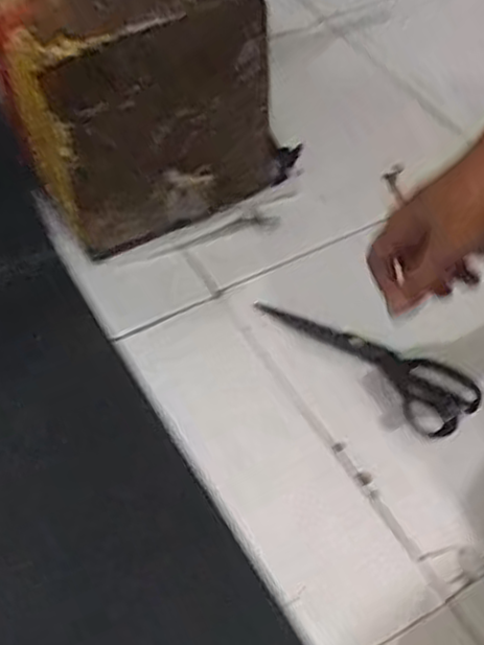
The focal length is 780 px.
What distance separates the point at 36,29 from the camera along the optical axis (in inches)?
30.15

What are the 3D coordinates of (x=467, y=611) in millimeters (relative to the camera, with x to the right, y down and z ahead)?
(184, 235, 604)

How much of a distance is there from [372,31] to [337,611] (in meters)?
0.860

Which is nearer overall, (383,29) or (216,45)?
(216,45)

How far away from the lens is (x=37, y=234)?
81.2 centimetres

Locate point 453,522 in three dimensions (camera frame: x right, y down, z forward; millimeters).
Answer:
(183, 173, 650)

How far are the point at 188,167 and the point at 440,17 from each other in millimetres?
568

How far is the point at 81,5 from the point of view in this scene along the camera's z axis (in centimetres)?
78.0

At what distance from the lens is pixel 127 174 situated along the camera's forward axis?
32.16 inches

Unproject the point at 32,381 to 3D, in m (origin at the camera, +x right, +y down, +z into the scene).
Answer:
(-0.206, 0.061, 0.794)

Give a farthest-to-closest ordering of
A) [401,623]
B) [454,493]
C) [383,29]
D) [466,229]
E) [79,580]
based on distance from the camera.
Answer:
[383,29] → [79,580] → [454,493] → [401,623] → [466,229]

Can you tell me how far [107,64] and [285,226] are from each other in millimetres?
272

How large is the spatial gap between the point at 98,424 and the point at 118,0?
16.11 inches

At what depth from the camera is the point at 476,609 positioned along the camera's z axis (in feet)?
1.979

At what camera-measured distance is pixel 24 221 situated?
0.799 meters

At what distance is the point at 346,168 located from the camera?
95.9 cm

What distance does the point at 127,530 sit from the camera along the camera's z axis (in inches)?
30.41

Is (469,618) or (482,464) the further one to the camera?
(482,464)

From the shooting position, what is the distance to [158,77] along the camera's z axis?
0.769 metres

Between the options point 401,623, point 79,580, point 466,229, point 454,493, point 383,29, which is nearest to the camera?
point 466,229

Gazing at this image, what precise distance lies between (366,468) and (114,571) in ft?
0.890

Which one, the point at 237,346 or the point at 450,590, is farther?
the point at 237,346

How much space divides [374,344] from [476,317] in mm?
106
